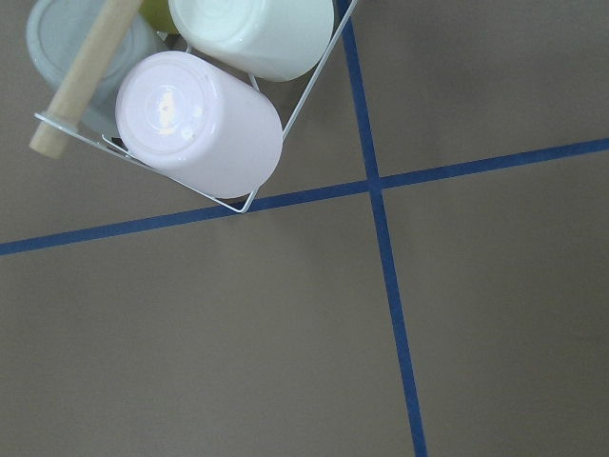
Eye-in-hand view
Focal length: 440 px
[INFO] camera depth of point <311, 348>: 37 centimeters.
[INFO] nearer of point <120, 90> and point <127, 397>: Point <120, 90>.
[INFO] point <206, 397> camera range: 37 centimeters.
[INFO] measured depth of point <112, 203>: 38 centimeters.
